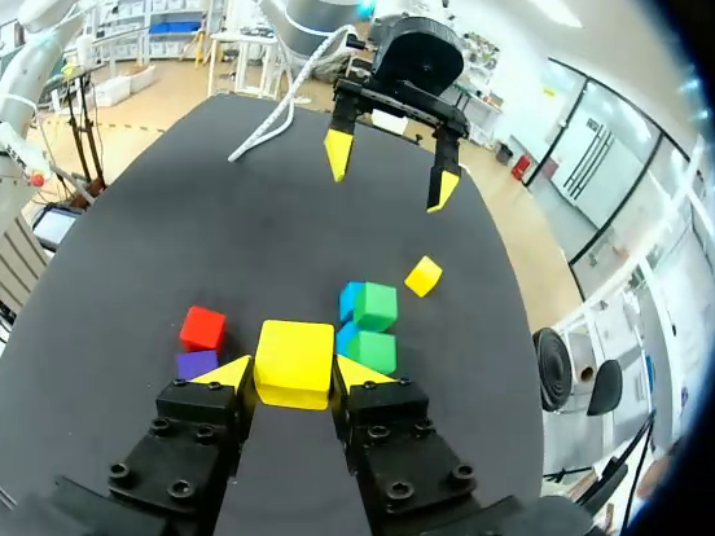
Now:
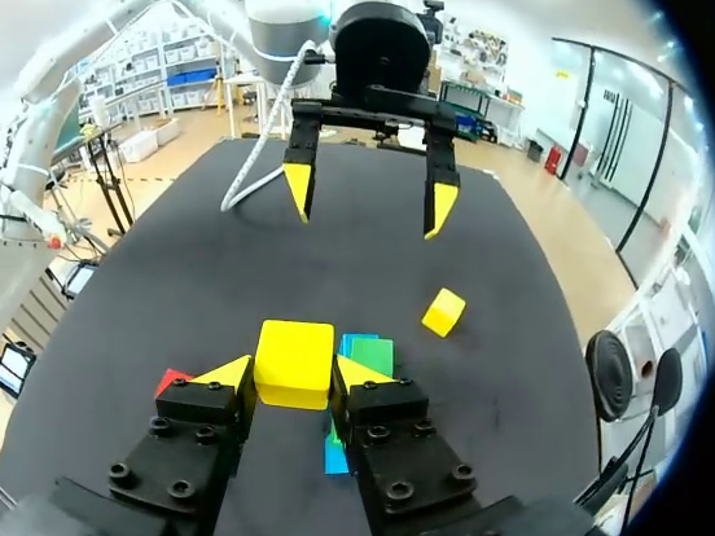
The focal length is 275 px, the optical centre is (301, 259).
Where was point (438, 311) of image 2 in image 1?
[420, 273]
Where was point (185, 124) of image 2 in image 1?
[160, 74]
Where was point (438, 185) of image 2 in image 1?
[445, 173]
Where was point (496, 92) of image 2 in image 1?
[478, 92]
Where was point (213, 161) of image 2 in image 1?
[209, 112]
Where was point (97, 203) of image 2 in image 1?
[67, 146]
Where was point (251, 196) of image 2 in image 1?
[251, 151]
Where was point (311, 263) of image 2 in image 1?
[312, 220]
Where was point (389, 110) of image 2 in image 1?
[414, 105]
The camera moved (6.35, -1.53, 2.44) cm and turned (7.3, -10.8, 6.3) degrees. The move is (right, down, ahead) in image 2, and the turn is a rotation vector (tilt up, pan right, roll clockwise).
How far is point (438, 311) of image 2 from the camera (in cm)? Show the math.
In image 1: (420, 273)
Lens distortion: too large to triangulate
Estimated depth ≈ 23.6 cm
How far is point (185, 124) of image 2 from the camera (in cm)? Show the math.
In image 1: (160, 74)
Lens distortion: too large to triangulate
Estimated depth ≈ 322.3 cm
